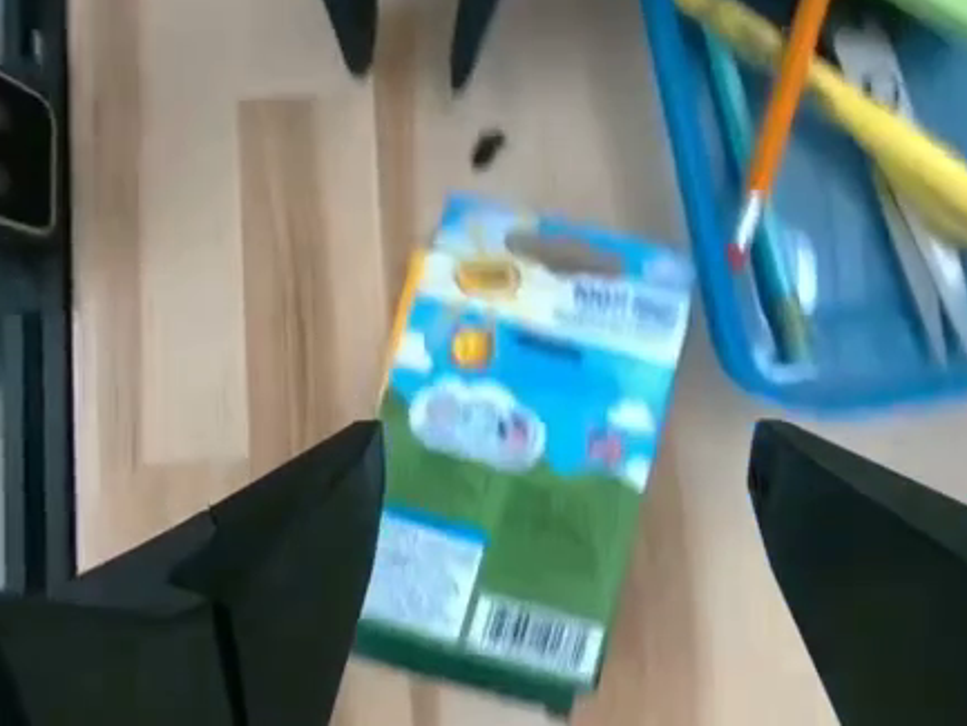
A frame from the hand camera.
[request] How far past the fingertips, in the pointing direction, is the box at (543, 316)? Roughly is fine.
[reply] 8 cm
